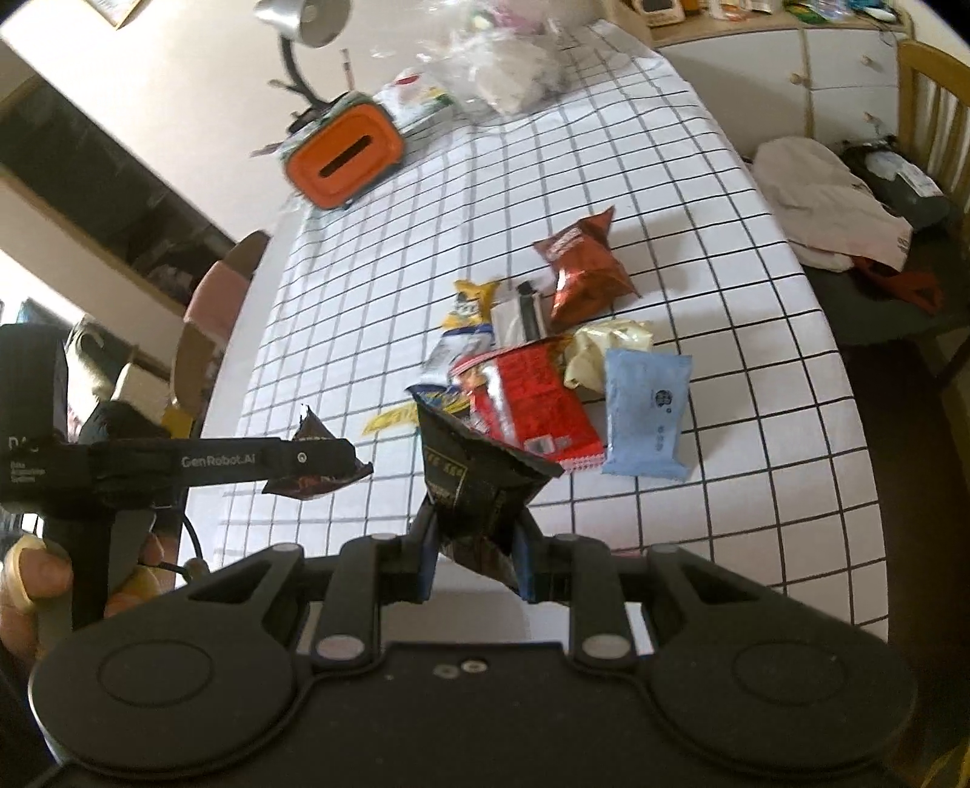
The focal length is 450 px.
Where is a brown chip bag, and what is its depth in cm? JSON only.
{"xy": [591, 277], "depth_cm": 34.1}
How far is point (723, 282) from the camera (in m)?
0.322
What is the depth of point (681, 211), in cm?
37.1
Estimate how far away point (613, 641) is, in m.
0.057
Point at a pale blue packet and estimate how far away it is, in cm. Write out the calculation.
Pixel: (648, 387)
Edge pixels: (646, 476), (649, 352)
Apparent size = √((649 - 646)² + (476 - 352)²) = 124 px
Physical size ≈ 8.3 cm
Depth = focal length · physical size / apparent size = 450 · 8.3 / 124 = 30.1 cm
